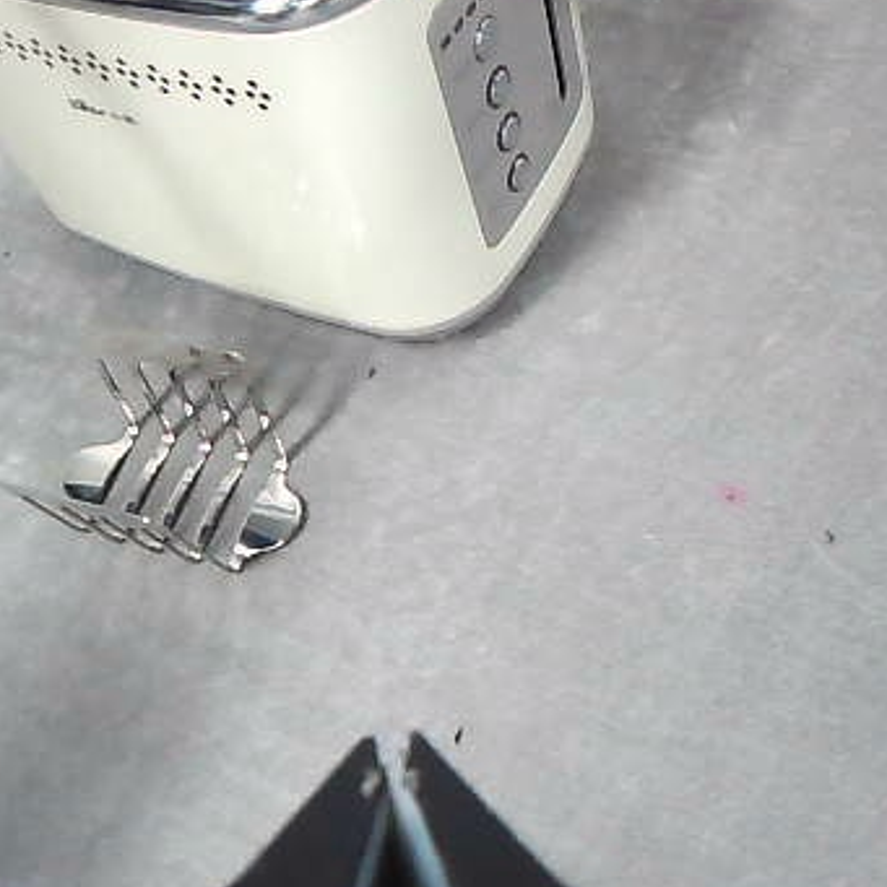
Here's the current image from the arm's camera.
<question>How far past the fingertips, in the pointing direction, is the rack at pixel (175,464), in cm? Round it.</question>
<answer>Roughly 37 centimetres.</answer>
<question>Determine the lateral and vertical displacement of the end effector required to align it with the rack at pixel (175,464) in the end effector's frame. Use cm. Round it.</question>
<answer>It's 9 centimetres to the left and 8 centimetres down.</answer>
